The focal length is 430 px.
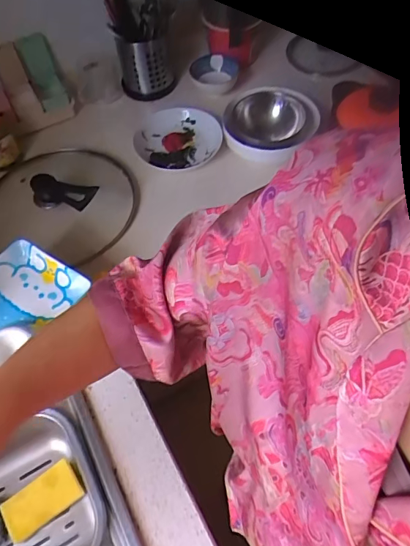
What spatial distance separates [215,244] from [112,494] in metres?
0.405

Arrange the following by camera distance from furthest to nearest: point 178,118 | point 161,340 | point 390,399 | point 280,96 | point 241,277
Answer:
1. point 178,118
2. point 280,96
3. point 161,340
4. point 241,277
5. point 390,399

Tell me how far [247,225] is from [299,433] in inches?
6.36

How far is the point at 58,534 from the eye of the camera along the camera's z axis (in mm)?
640

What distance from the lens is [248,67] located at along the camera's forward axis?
3.527ft

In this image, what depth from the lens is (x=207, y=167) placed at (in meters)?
0.874

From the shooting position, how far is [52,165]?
0.906 metres

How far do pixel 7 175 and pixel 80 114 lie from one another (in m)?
0.223

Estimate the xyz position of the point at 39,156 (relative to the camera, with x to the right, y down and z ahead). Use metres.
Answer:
(-0.351, -0.248, 0.918)

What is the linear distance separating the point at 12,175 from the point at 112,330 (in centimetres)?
64.9

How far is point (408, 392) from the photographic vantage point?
228mm

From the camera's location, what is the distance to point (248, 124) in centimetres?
88.0

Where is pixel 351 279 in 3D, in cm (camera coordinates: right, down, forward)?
(8.9, 0.4, 26.2)

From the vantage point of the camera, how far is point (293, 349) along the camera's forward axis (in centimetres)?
32.2

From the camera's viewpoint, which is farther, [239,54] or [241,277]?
[239,54]

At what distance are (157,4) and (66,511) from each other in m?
0.944

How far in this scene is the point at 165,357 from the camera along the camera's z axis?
0.400 metres

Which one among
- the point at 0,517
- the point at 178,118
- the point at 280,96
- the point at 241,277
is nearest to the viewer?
the point at 241,277

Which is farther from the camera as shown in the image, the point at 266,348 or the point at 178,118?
the point at 178,118

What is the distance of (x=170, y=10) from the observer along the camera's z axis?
910 millimetres

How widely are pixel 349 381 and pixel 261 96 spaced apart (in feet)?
2.564

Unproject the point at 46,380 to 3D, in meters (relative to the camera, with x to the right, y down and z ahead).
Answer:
(-0.124, 0.085, 0.338)

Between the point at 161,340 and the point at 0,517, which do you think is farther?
the point at 0,517
